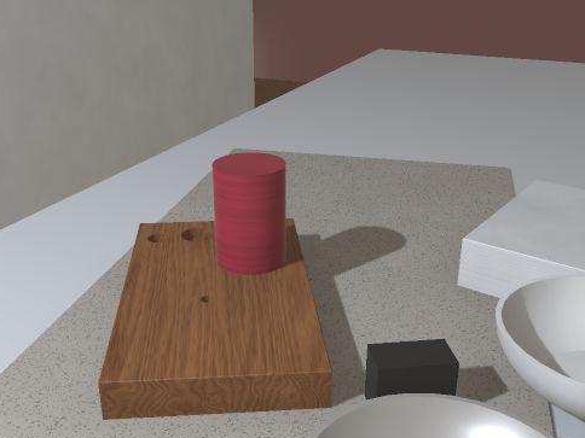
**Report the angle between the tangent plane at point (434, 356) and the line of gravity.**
~90°

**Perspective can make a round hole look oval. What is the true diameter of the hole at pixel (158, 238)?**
~0.015 m

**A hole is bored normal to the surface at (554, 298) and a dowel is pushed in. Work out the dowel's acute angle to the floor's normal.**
~66°

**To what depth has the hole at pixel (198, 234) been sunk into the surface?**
~0.008 m

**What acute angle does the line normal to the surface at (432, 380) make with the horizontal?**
~0°

